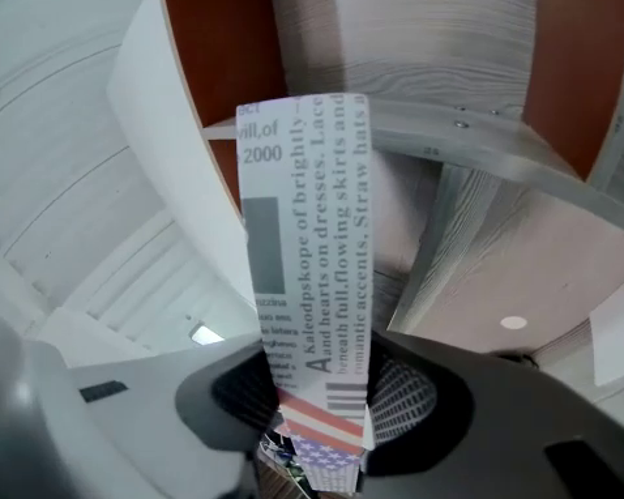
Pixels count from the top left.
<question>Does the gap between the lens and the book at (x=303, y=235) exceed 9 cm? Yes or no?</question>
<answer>No.</answer>
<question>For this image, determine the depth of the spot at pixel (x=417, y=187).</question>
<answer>The spot at pixel (x=417, y=187) sits about 21.5 cm away.</answer>
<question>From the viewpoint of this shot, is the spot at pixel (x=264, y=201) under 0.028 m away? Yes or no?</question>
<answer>No.</answer>
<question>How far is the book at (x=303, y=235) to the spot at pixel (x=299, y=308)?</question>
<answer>They're about 2.7 cm apart.</answer>
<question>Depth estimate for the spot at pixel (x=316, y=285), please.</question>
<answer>6.6 cm or so.</answer>
